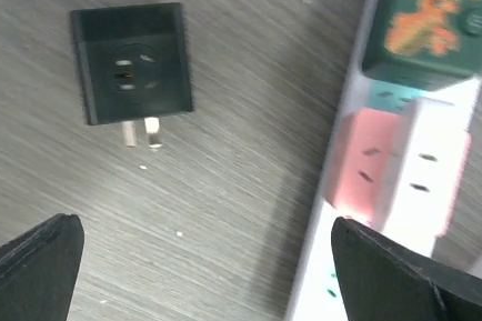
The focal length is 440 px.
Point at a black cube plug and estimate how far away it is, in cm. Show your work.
Pixel: (130, 47)
Opposite edges: (81, 82), (187, 71)
Apparent size = sqrt((187 - 81)**2 + (82 - 71)**2) = 107 px
Actual size ~ 5.6 cm
Depth = focal length * actual size / apparent size = 440 * 5.6 / 107 = 23.0 cm
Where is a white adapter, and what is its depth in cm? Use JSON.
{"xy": [413, 204], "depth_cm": 21.1}
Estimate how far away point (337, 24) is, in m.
0.31
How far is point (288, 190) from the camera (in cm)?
33.1
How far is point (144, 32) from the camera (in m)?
0.23
